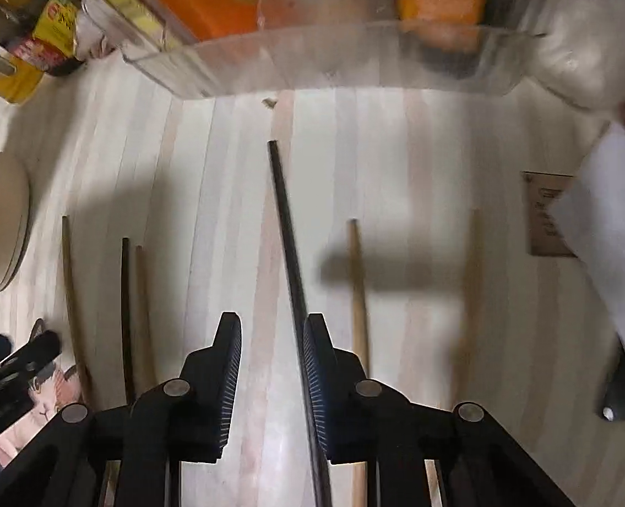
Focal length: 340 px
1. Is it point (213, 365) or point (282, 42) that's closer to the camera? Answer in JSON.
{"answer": "point (213, 365)"}
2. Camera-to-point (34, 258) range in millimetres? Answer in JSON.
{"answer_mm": 232}
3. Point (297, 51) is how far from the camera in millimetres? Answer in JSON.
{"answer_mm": 165}
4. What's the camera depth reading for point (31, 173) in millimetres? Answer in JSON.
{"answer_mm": 249}
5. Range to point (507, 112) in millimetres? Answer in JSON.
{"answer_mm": 175}
